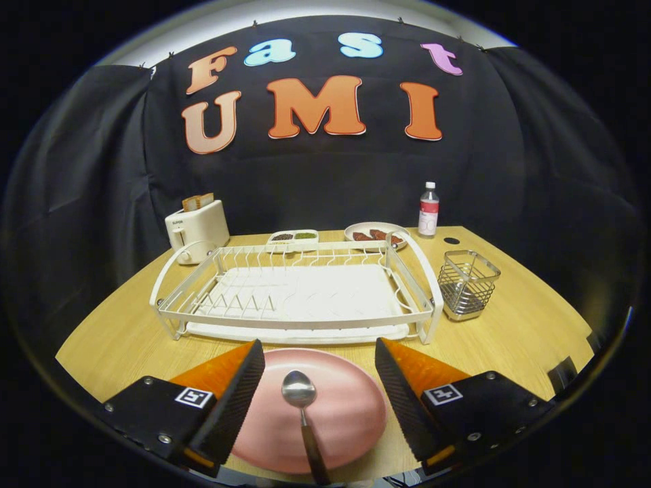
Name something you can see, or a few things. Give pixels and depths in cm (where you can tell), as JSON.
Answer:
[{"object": "cream toaster", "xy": [196, 229], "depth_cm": 50.3}, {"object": "white dish rack", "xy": [297, 318]}, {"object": "pink plate", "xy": [346, 407], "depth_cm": 16.4}, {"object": "bottle", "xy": [428, 210], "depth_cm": 59.0}, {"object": "small two-part dish", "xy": [293, 237], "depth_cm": 65.9}, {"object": "wire basket", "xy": [468, 284]}]

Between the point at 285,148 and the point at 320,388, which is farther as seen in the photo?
the point at 285,148

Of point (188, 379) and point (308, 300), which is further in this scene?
point (308, 300)

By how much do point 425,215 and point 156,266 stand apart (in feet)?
2.729

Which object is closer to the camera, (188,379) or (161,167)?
(188,379)

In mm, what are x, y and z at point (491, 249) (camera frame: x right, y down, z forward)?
(495, 10, 524)

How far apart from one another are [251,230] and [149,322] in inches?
23.80

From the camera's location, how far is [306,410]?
0.531 feet

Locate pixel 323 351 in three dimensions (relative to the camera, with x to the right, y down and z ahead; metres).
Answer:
(-0.001, 0.143, 0.231)

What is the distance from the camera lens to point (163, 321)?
9.66 inches

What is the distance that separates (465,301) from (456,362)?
0.111m

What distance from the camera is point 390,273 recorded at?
1.422ft

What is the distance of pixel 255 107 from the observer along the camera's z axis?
634 mm

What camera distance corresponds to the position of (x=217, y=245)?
582 millimetres

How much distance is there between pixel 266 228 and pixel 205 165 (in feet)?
1.287

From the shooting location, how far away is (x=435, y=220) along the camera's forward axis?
23.63 inches

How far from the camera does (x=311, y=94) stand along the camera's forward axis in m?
0.614

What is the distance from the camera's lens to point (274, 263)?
520mm
